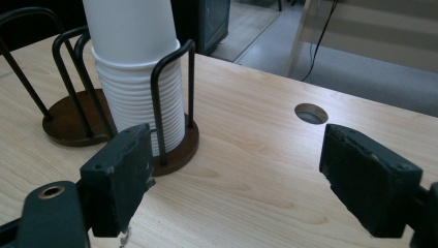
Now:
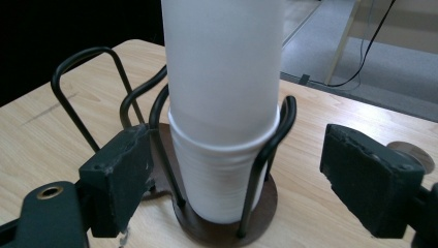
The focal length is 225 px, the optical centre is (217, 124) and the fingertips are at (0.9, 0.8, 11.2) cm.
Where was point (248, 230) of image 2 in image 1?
[169, 161]
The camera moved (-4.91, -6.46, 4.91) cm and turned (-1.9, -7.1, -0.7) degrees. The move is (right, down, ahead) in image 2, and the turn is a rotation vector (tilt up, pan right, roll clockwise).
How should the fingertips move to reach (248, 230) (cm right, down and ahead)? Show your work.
In image 1: (169, 161)
Lens distortion: small
Corrected for the turn = (169, 161) rotated by (1.9, 7.1, 0.7) degrees = (197, 152)
Shift in y = 152 - 230 = -78 px
Pixels from centre = 152 - 124 = 28 px
Depth = (focal length * move down - pixels from centre * move ahead) / shift = (225 * (-6.46) - 28 * 4.91) / (-78) = (-1453.5 - 137.48) / (-78) = -1590.98 / (-78) = 20.4 cm
Right of the camera = (x - centre x) * depth / focal length = (248 - 217) * 20.4 / 225 = 2.8 cm
Down from the camera = (y - centre y) * depth / focal length = (230 - 124) * 20.4 / 225 = 9.6 cm
From the fingertips = (right, down, depth) - fingertips = (2.8, 9.6, 20.4) - (0.9, 0.8, 11.2) = (1.9, 8.8, 9.2) cm
Would closing now pinch that exact spot? no
